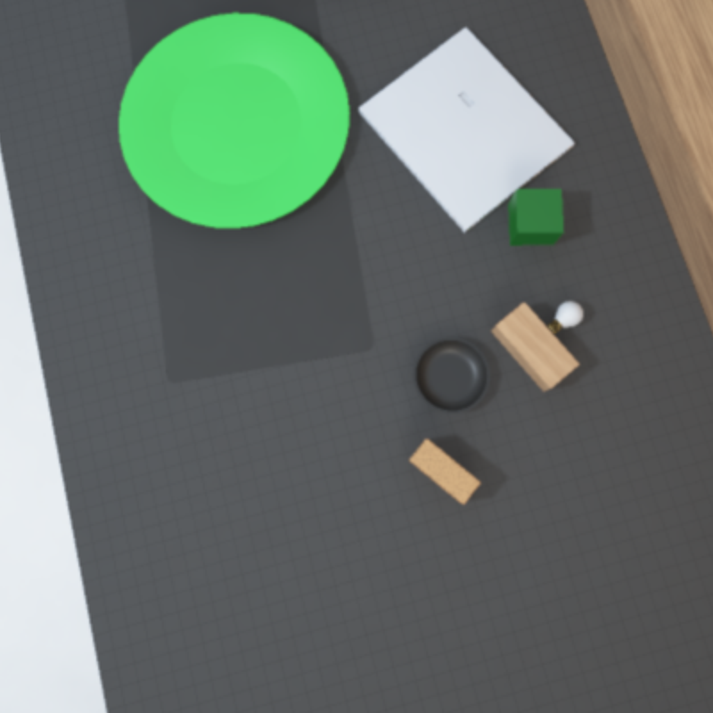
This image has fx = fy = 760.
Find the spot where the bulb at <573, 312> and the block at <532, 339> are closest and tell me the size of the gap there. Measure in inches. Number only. 0.3
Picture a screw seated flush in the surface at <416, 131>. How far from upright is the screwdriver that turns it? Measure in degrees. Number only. 0
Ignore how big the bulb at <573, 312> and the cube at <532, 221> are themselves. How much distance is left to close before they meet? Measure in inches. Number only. 2.5
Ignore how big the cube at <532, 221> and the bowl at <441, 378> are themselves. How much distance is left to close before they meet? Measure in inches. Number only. 4.6
